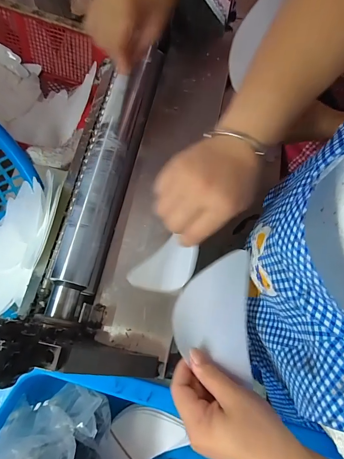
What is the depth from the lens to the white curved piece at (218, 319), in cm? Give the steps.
Edges: (244, 249), (247, 387)
Real size parallel to the image plane ≈ 14.1 cm
Size in the image = √((247 - 244)² + (387 - 249)²) = 138 px
Focal length ≈ 300 px
Distance = focal length × real size / size in the image = 300 × 14.1 / 138 = 30.7 cm
